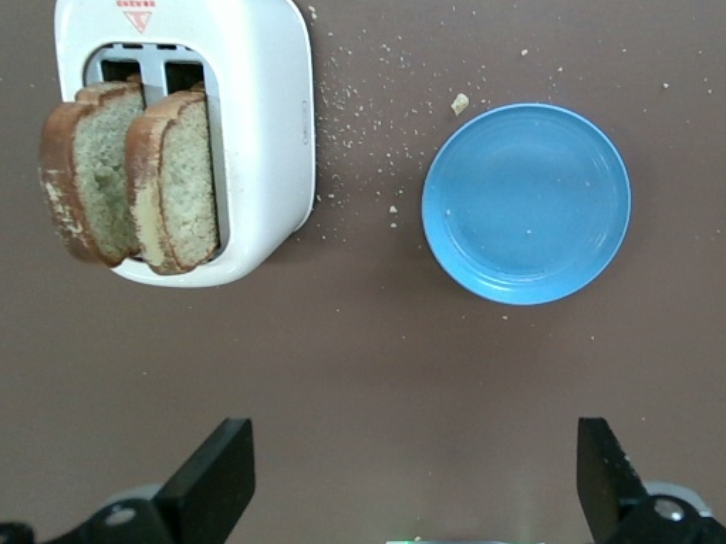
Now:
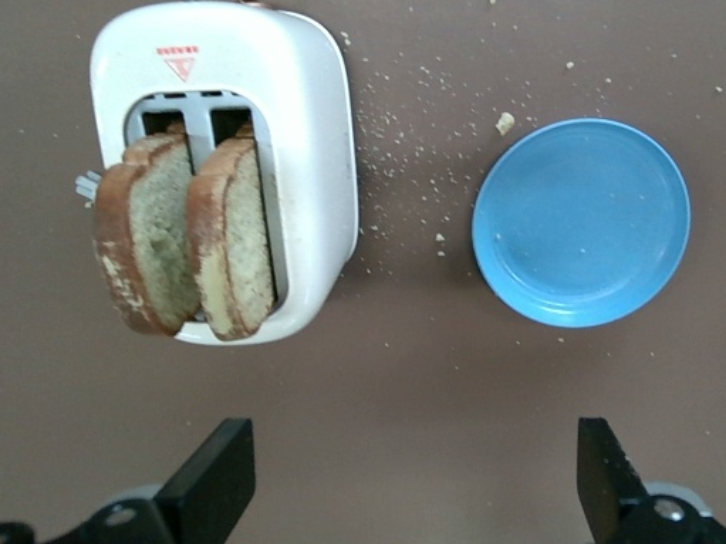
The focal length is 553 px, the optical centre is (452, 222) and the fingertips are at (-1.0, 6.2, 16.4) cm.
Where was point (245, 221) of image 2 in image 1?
[188, 166]
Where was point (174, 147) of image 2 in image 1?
[127, 93]
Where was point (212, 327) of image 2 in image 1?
[148, 260]
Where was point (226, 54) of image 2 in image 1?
[181, 10]
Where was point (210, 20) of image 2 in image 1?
out of view
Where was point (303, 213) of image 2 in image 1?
[247, 165]
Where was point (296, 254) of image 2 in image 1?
[238, 204]
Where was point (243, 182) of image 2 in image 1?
[188, 129]
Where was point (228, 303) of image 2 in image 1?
[160, 235]
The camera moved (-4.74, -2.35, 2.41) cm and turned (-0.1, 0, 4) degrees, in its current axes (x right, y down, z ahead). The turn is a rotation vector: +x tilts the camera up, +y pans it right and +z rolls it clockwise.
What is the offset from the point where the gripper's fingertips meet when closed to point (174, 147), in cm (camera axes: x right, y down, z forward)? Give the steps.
Same point in image 1: (127, 93)
Lens distortion: small
Without the rotation = (127, 93) rotated by (0.1, 0, -4) degrees = (119, 115)
Disparity in x = 119 − 174 = -55 px
Pixels from centre = 119 − 452 = -333 px
Depth = (focal length × move right − pixels from centre × move ahead) / disparity = (553 × (-4.74) − (-333) × 2.41) / (-55) = (-2621.22 − (-802.53)) / (-55) = -1818.69 / (-55) = 33.1 cm
Right of the camera ≈ -16.8 cm
Down from the camera ≈ -4.6 cm
Offset = (right, down, depth) − fingertips = (-16.8, -4.6, 33.1) − (-1.0, 6.2, 16.4) = (-15.8, -10.8, 16.7) cm
Would closing now pinch that exact spot? no
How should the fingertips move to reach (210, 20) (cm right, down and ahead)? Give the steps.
Same point in image 1: out of view, so can't triangulate
Estimated depth ≈ 31.3 cm
Right of the camera = (x − centre x) × depth / focal length = (210 − 452) × 31.3 / 553 = -13.7 cm
Down from the camera = (y − centre y) × depth / focal length = (20 − 222) × 31.3 / 553 = -11.4 cm
Offset = (right, down, depth) − fingertips = (-13.7, -11.4, 31.3) − (-1.0, 6.2, 16.4) = (-12.7, -17.6, 14.9) cm
Would closing now pinch that exact spot? no
